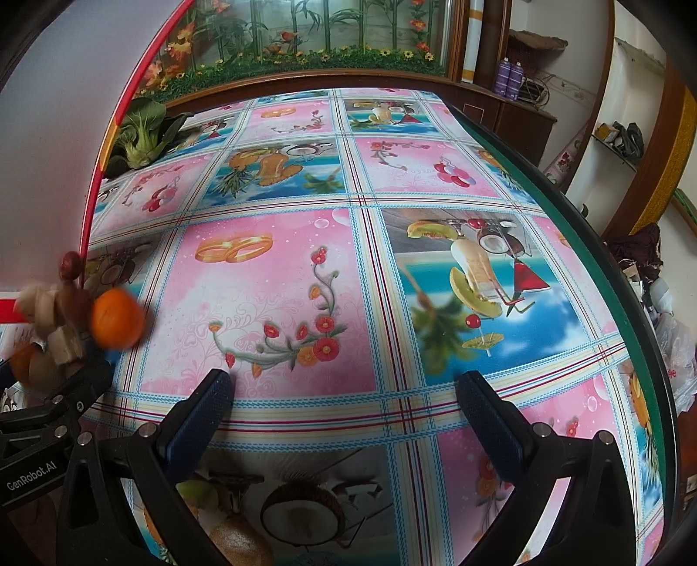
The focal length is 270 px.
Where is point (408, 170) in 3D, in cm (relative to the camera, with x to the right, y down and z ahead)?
(5.9, -11.7, 22.8)

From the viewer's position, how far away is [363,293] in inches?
5.67

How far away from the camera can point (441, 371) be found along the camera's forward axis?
0.12 meters

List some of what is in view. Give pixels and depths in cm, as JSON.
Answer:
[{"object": "tablecloth", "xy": [270, 287], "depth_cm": 14.6}]

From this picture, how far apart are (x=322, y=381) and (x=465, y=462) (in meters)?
0.07

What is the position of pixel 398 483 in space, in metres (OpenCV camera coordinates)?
(0.022, 0.077, 0.087)

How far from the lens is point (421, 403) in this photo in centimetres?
10.8

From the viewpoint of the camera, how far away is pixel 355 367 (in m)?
0.12

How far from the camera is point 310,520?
0.08 m

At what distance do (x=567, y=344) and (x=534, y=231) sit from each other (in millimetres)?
108

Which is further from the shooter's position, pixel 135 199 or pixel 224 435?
pixel 135 199

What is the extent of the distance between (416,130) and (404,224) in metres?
0.22

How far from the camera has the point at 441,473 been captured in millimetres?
89

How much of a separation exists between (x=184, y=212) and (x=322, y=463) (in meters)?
0.21

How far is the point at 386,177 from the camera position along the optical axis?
0.716 feet

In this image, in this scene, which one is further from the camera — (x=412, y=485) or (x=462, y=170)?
(x=462, y=170)

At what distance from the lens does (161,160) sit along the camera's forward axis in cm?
27.8

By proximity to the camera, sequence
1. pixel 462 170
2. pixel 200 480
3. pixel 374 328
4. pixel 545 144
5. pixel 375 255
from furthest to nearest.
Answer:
1. pixel 545 144
2. pixel 462 170
3. pixel 375 255
4. pixel 374 328
5. pixel 200 480
